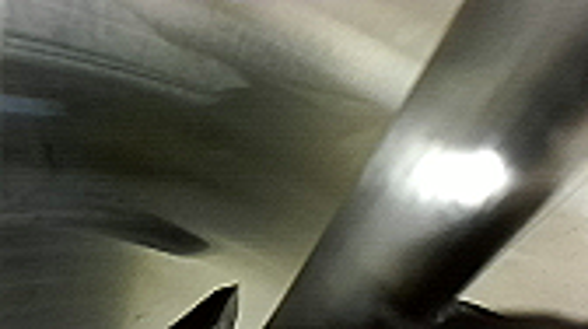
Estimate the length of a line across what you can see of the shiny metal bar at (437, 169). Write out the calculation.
Actual span: about 3.6 cm
Opposite edges: (387, 139), (524, 223)
Span in pixels = sqrt((524 - 387)^2 + (223 - 139)^2) = 161 px
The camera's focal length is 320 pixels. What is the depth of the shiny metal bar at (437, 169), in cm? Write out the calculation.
Depth = focal length * actual span / span in pixels = 320 * 3.6 / 161 = 7.2 cm
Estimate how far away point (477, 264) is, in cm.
7.7
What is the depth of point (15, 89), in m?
0.095
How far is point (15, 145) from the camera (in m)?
0.101
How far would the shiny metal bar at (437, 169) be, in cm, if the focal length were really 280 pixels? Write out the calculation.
Depth = focal length * actual span / span in pixels = 280 * 3.6 / 161 = 6.3 cm
